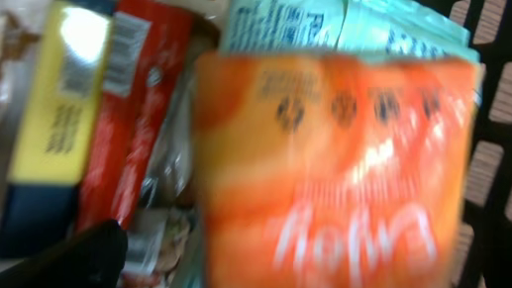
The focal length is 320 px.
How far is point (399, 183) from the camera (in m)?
0.065
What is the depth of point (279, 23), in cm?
7.7
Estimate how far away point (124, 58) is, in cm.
13.4
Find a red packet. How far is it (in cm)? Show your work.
Position in the image: (153, 25)
Edge pixels: (100, 110), (160, 122)
Apparent size = sqrt((160 - 100)^2 + (122 - 110)^2) = 61 px
Physical size ≈ 2.6 cm
Depth = focal length * physical size / apparent size = 320 * 2.6 / 61 = 13.6 cm
